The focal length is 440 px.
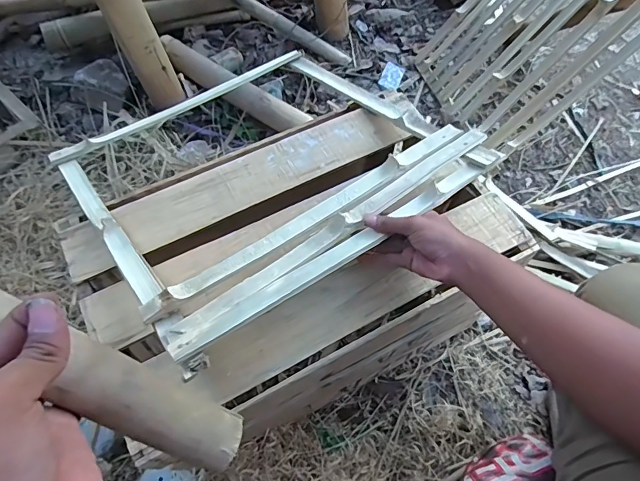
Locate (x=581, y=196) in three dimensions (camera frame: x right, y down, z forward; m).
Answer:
(0.631, -0.106, 1.048)

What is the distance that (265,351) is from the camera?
1.777 ft

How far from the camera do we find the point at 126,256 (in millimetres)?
577

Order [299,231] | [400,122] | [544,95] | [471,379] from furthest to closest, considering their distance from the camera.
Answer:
[544,95] → [471,379] → [400,122] → [299,231]

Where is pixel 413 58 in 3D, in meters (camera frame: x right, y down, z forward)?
(0.277, -0.540, 1.295)

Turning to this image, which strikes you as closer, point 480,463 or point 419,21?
point 480,463

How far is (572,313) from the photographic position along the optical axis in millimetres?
416

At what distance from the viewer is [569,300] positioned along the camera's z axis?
42.6 centimetres

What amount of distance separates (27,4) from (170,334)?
3.576ft

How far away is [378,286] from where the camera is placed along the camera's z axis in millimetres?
586

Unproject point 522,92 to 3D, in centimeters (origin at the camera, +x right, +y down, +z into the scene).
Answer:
(47.8, -35.0, 102.8)

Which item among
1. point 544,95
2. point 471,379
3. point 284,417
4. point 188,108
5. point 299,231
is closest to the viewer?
point 299,231

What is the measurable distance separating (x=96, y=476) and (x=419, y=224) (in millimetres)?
401

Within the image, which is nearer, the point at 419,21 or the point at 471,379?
the point at 471,379

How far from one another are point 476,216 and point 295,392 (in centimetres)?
42.7

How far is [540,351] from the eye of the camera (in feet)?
1.40

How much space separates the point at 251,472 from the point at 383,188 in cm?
46.6

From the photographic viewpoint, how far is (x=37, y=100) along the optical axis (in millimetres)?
1249

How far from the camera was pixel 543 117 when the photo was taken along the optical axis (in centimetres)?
116.9

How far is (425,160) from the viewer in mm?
598

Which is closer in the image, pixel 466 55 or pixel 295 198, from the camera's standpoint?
pixel 295 198

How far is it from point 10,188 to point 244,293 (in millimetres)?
863

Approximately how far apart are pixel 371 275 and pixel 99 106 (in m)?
0.95
